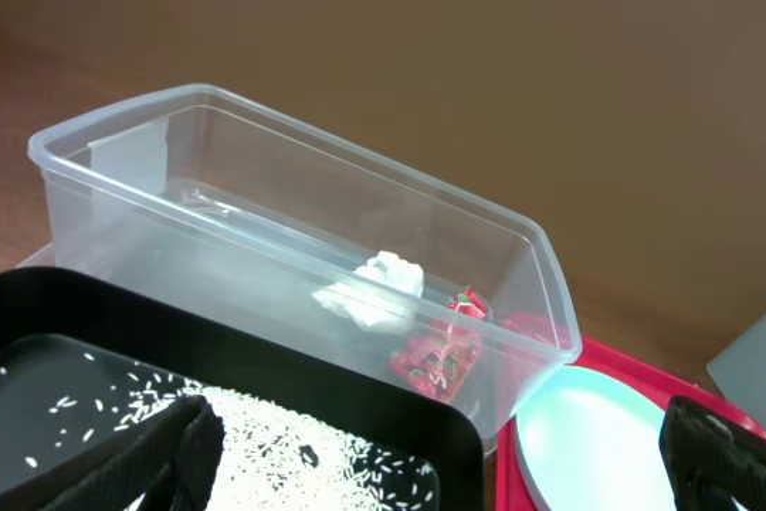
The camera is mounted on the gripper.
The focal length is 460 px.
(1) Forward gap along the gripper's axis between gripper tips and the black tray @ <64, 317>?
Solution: 14.2 centimetres.
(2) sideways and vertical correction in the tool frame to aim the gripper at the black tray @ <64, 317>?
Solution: 21.1 centimetres left, 7.0 centimetres down.
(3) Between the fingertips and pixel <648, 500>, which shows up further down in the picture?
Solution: Pixel <648, 500>.
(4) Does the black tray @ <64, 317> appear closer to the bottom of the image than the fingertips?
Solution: No.
